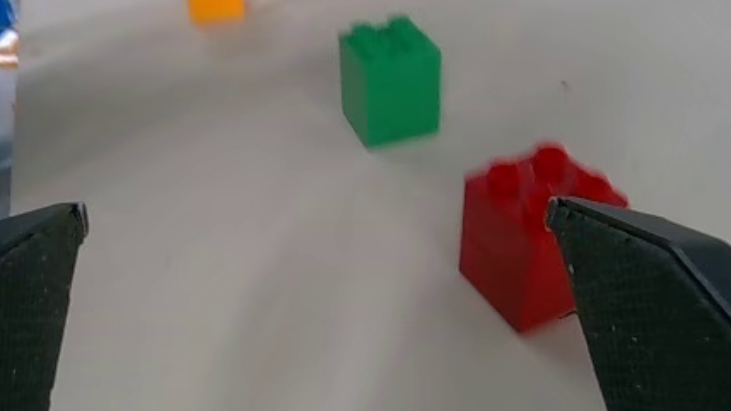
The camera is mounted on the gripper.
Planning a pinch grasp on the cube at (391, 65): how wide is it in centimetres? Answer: 3.9 cm.
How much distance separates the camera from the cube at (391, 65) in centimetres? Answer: 25.2 cm.
